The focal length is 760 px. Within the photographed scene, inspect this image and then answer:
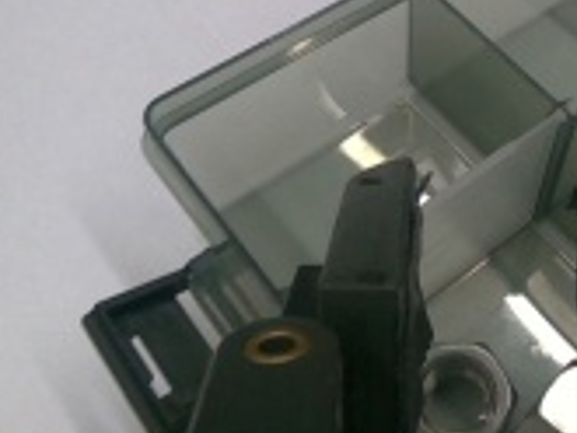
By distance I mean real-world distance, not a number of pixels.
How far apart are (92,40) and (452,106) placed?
3.98 inches

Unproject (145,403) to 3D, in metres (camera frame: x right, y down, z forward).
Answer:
(-0.022, 0.029, 0.129)

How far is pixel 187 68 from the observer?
8.18 inches

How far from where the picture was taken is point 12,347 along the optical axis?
0.571 ft

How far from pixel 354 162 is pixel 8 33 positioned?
0.10 metres

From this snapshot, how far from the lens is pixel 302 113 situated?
0.566 ft

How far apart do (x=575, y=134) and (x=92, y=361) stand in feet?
0.36

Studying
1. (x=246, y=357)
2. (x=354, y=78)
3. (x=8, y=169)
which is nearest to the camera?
(x=246, y=357)

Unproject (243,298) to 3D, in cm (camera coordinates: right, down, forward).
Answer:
(-0.7, 1.3, 13.1)

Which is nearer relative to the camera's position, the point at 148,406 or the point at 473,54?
the point at 148,406

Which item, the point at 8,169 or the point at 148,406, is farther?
the point at 8,169

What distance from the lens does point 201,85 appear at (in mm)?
150

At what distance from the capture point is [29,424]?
16.5 centimetres

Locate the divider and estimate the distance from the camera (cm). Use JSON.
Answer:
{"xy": [494, 214], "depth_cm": 15.3}

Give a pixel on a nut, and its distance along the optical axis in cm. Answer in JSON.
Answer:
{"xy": [466, 396], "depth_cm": 15.1}

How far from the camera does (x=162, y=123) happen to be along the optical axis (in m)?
0.15

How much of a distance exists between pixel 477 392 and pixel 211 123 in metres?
0.08

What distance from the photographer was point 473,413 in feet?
0.49

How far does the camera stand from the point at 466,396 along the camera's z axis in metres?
0.15
